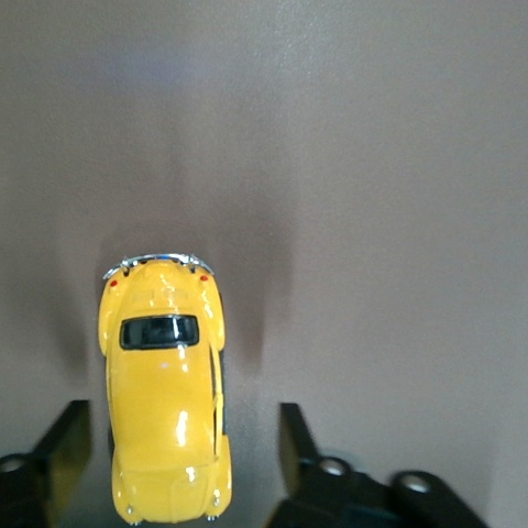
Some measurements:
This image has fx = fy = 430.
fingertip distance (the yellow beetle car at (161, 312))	0.051 m
